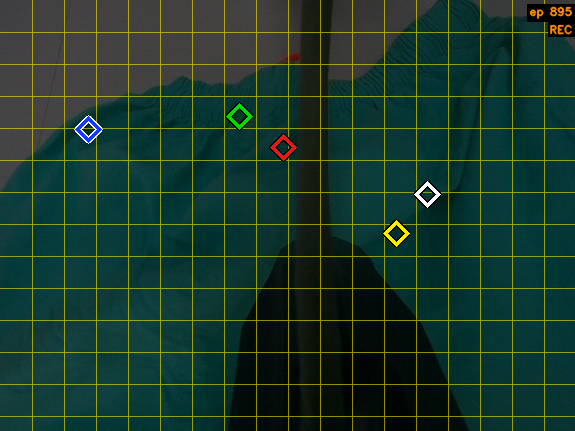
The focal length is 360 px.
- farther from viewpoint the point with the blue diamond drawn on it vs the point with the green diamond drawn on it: The point with the blue diamond drawn on it
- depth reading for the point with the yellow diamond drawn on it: 140 mm
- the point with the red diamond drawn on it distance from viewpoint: 150 mm
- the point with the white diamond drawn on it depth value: 139 mm
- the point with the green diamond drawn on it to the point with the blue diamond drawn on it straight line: 107 mm
